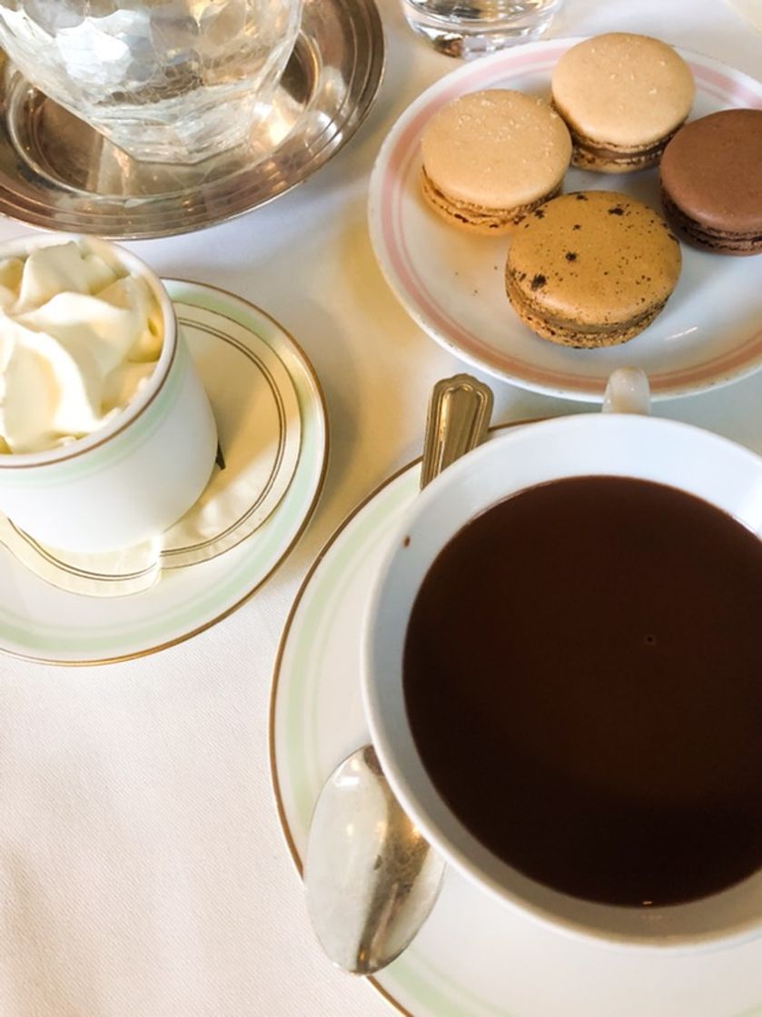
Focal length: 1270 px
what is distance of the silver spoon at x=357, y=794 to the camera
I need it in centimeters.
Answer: 26.1 cm.
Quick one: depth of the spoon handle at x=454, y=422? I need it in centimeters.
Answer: 29.0 cm.
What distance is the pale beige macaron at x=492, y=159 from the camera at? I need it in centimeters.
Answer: 32.4 cm.
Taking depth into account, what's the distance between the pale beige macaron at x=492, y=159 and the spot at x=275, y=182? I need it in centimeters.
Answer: 5.7 cm.
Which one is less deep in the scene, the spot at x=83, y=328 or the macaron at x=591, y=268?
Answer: The spot at x=83, y=328.
